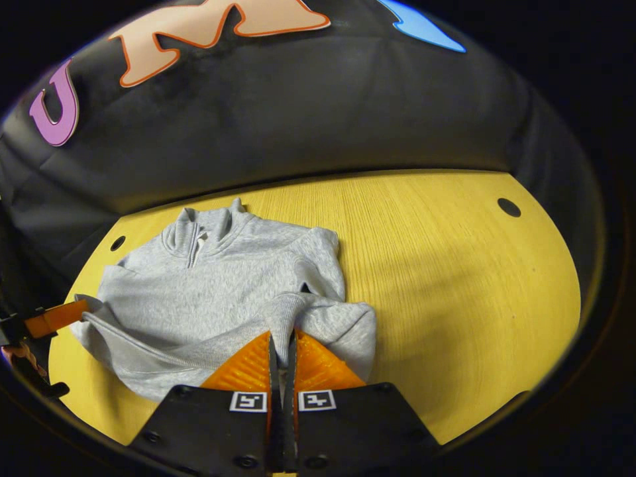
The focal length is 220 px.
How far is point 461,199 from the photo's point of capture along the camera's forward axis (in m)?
0.287

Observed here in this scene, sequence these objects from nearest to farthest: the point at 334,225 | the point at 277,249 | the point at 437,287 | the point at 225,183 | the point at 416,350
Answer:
the point at 416,350 → the point at 437,287 → the point at 277,249 → the point at 334,225 → the point at 225,183

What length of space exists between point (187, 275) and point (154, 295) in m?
0.057

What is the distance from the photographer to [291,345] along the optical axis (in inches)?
4.55

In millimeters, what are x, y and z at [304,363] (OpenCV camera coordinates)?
(-4, 75, 95)

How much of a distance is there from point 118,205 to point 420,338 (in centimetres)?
65.1

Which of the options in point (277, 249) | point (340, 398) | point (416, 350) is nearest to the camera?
point (340, 398)

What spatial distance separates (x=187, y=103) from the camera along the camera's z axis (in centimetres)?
23.1

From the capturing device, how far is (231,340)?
5.84 inches

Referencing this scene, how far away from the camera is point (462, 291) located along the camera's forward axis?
0.602ft

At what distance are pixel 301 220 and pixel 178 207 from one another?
28.0 cm

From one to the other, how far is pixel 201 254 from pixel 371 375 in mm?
253

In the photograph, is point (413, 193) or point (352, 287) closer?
point (352, 287)

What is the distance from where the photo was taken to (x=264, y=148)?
31.1 cm

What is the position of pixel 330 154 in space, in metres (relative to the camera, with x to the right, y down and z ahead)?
(0.026, -0.157, 0.327)

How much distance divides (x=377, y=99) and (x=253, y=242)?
309 mm

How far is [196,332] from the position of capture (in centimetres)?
17.2

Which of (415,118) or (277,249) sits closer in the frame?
(277,249)

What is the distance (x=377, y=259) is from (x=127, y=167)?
0.498 m

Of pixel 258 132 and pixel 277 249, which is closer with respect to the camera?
pixel 277 249

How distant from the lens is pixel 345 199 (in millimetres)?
312

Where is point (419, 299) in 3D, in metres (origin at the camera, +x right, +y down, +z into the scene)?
(0.104, 0.066, 0.188)

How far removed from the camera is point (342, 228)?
0.884 feet
